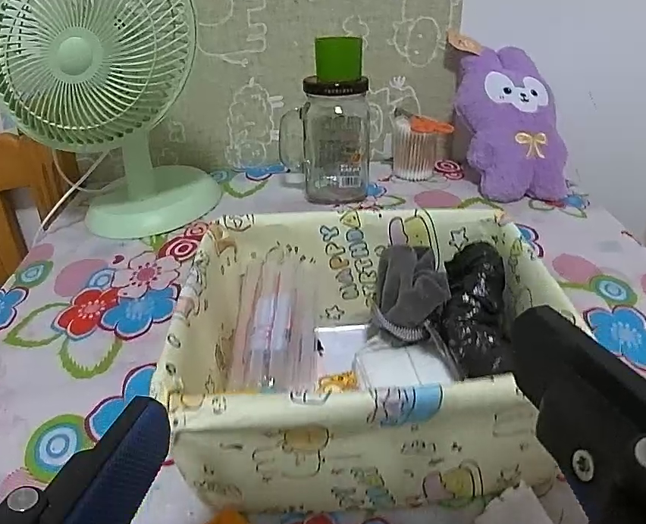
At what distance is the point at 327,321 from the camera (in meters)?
0.329

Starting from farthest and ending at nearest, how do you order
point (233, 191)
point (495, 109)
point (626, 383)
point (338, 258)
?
point (233, 191) > point (495, 109) > point (338, 258) > point (626, 383)

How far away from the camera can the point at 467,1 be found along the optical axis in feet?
1.795

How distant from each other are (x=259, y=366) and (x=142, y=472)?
148 millimetres

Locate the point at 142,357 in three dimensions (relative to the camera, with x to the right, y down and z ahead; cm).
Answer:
(-13.8, 7.2, 33.1)

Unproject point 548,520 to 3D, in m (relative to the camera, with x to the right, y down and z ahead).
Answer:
(0.113, 0.133, 0.192)

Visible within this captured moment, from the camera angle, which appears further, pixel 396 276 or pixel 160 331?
pixel 160 331

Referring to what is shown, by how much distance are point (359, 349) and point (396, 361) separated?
0.097 feet

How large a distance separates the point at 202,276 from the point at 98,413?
0.137 metres

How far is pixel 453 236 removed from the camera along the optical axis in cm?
30.1

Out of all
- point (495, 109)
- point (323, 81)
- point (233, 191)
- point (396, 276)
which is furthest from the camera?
point (233, 191)

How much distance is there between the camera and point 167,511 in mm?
224

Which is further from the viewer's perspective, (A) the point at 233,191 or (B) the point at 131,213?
(A) the point at 233,191

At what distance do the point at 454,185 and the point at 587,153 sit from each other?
29.7 cm

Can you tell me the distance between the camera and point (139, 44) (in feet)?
1.177

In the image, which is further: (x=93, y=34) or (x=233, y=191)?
(x=233, y=191)

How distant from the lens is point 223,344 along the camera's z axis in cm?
26.2

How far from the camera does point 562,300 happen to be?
0.214 metres

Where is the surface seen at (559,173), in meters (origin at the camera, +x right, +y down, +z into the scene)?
(0.299, -0.114, 0.530)

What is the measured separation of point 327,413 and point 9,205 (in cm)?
71.0

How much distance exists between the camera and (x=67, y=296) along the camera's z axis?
0.401m

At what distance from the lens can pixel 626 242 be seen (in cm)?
45.0

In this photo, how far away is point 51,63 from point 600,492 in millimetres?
455
